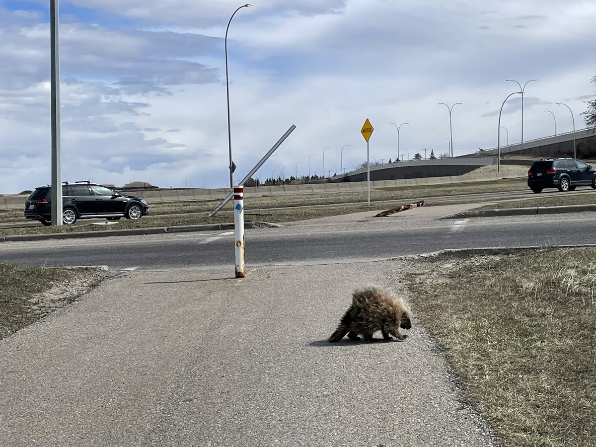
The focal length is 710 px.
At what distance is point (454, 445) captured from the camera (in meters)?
3.84

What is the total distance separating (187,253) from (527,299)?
305 inches

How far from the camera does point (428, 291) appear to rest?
28.2 ft

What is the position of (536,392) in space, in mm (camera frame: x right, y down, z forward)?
(1539, 1089, 4590)

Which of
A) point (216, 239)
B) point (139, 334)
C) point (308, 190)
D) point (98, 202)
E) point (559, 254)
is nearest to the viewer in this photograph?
point (139, 334)

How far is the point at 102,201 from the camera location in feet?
92.1

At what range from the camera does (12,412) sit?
15.7 feet

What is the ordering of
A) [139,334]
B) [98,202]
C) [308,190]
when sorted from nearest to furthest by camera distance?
1. [139,334]
2. [98,202]
3. [308,190]

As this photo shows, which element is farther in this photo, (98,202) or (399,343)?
(98,202)

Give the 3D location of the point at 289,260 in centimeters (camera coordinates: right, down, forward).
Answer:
(-14, 63, 1212)

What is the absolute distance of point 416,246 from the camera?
42.8ft

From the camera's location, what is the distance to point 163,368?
5.65 meters

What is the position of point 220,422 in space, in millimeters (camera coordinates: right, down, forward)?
(-476, 1218, 4352)

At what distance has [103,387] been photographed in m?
5.23

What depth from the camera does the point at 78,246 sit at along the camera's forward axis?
15953mm

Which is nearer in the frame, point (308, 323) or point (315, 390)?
point (315, 390)

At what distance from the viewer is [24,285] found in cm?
928

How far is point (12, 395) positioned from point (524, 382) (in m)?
3.64

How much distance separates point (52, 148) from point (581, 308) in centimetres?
1860

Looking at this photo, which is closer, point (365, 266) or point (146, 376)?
point (146, 376)

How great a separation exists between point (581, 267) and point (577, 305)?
1.64 m

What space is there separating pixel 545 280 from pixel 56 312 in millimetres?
5692

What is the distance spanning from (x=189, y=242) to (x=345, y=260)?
4.91 meters
